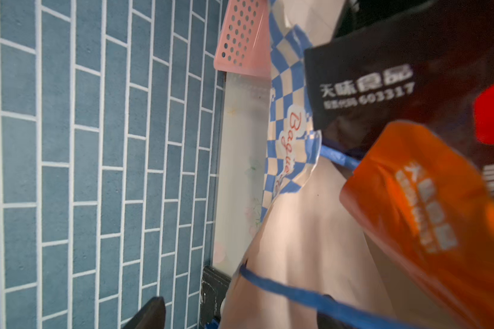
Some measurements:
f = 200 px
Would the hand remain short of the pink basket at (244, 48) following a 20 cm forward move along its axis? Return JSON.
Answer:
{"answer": true}
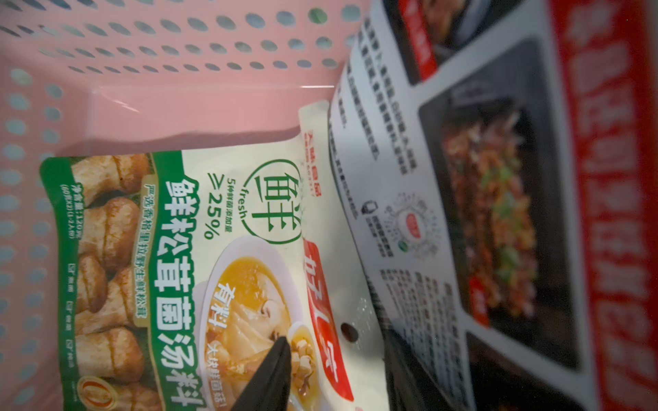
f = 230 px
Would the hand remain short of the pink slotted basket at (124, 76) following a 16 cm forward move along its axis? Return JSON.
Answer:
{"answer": false}
